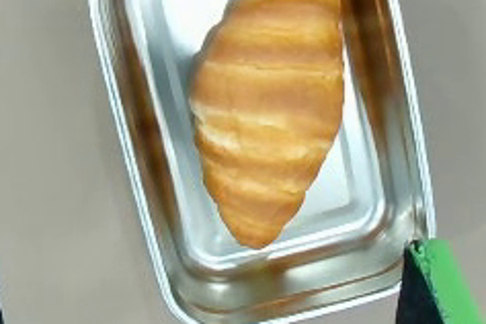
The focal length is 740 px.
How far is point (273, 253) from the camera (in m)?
0.374
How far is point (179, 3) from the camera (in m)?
0.357
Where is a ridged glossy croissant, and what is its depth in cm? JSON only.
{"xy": [267, 78], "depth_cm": 32.0}
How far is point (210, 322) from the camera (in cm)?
35.1
